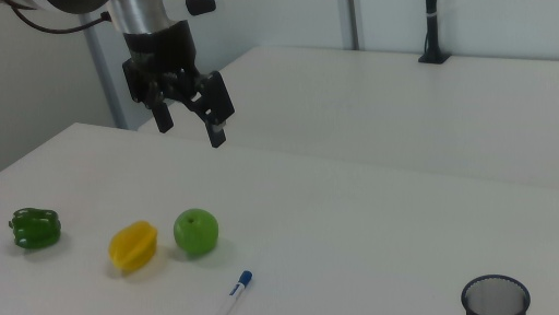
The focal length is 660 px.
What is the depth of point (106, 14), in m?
0.753
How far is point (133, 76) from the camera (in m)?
0.843
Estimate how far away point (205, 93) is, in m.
0.787
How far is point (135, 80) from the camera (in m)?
0.849
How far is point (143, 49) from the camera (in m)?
0.757
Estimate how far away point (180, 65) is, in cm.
77.9
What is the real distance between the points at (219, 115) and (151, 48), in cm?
11.0
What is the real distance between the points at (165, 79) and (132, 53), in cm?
5.5
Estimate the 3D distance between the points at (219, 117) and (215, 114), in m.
0.006
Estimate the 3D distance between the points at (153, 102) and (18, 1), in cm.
22.0
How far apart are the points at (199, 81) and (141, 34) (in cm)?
8.4
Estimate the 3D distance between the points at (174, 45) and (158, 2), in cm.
5.6
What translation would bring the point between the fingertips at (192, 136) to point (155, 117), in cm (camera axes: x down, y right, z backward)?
-2.4, -4.9, 0.1
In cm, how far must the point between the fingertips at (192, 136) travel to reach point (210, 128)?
5.9
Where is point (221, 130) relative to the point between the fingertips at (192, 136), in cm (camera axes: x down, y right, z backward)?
-0.3, 4.5, 4.0
